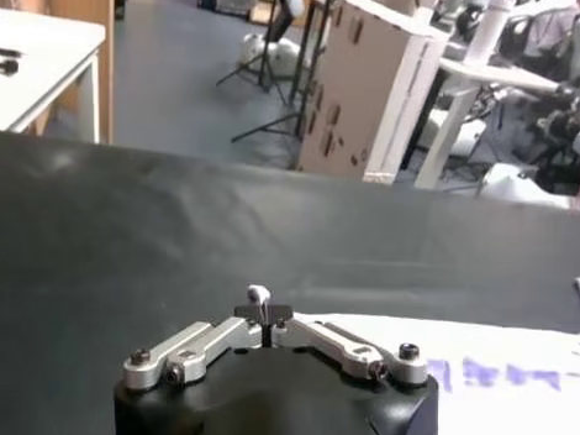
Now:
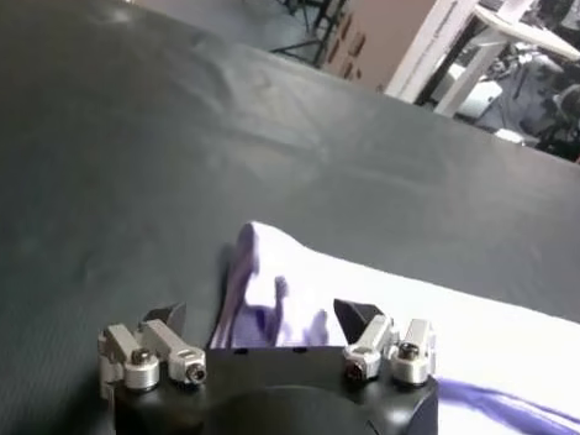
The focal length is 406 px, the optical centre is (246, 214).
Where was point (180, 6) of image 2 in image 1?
[159, 105]
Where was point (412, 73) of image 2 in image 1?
[394, 132]
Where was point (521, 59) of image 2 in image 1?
[497, 96]
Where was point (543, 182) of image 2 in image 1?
[573, 248]
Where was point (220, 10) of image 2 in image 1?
[198, 102]
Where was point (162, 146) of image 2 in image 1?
[105, 326]
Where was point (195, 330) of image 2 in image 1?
out of view
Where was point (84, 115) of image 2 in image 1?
[6, 305]
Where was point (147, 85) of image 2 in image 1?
[89, 241]
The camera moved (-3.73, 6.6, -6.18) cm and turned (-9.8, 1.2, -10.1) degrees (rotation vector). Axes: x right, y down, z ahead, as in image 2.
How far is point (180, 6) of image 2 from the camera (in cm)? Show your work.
Same point in image 1: (159, 105)
Lens distortion: small
With the camera's turn undone = (159, 105) rotated by (9.8, -1.2, 10.1) degrees = (172, 10)
Shift in x = 172 − 180 = -8 px, too small to triangulate
Depth by eye ≈ 255.7 cm
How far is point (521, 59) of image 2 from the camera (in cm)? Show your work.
Same point in image 1: (497, 96)
Lens distortion: small
With the camera's turn undone = (497, 96) rotated by (9.8, -1.2, 10.1) degrees = (523, 67)
Shift in y = 67 − 59 = 8 px, too small to triangulate
Depth by eye ≈ 192.4 cm
